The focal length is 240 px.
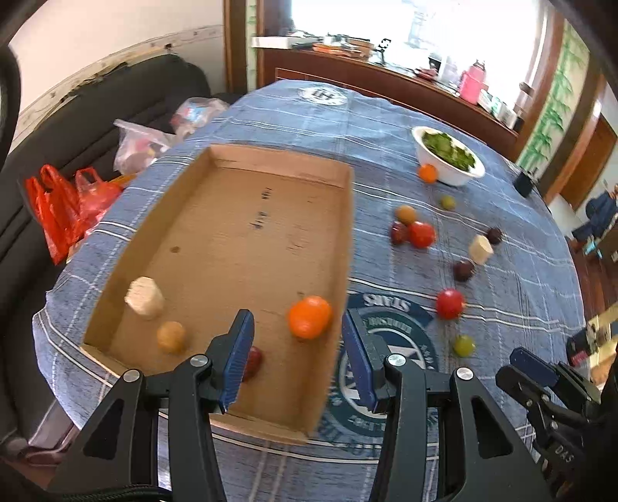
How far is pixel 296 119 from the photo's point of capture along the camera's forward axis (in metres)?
0.430

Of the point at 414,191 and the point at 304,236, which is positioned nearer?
the point at 304,236

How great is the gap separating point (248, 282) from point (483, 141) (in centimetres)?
92.5

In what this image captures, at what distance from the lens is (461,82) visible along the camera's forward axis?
522mm

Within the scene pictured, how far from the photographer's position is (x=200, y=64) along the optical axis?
3.241 ft

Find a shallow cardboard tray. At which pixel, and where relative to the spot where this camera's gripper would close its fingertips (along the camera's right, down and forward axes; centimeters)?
[343, 239], offset (4.7, -4.8, 10.5)

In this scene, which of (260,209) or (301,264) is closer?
(301,264)

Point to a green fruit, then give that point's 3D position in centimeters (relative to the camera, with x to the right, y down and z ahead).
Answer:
(463, 344), at (16.5, 9.1, 18.1)

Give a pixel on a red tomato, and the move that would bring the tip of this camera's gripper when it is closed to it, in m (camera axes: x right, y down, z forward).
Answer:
(450, 303), offset (0.152, 0.015, 0.067)

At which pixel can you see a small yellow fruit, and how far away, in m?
(170,337), 0.164 m

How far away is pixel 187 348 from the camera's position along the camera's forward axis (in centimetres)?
18.0

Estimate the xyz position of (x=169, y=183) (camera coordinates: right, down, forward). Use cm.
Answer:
(-18.0, -9.8, 29.2)

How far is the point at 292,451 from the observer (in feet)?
0.453

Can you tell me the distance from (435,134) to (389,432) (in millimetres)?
462

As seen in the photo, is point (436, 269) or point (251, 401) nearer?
point (251, 401)

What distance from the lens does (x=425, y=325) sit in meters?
0.208

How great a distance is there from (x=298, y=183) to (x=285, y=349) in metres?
0.212

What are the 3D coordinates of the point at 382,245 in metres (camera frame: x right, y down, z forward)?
(0.098, -0.009, 0.263)

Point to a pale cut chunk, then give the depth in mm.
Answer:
(143, 297), 170 mm

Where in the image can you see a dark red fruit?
(253, 356)

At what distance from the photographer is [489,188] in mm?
375

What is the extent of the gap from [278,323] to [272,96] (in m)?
0.532

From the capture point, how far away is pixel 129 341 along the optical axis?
0.175 metres
